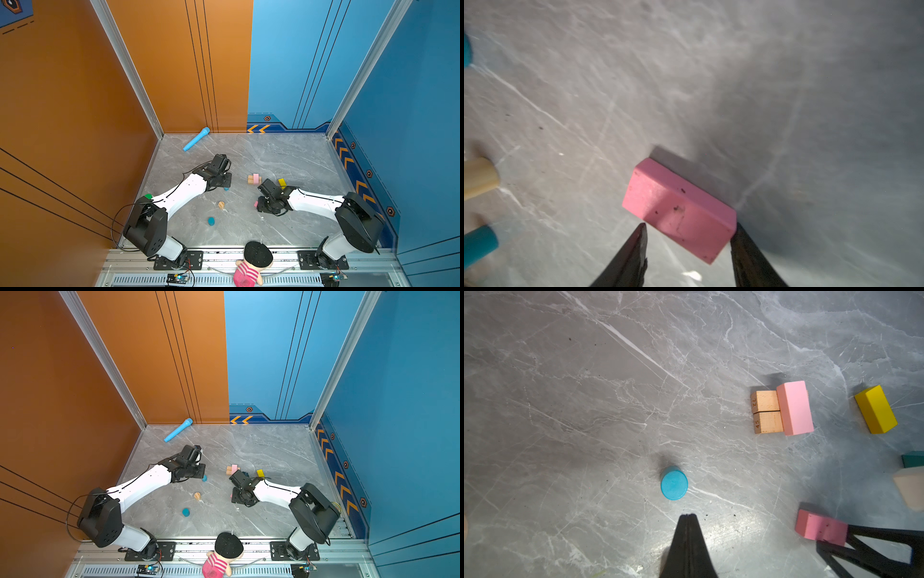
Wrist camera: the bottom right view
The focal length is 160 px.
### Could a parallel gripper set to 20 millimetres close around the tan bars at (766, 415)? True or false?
False.

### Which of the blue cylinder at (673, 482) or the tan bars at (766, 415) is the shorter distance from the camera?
blue cylinder

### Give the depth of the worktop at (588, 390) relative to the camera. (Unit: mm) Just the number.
189

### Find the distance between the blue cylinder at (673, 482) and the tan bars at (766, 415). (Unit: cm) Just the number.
13.8

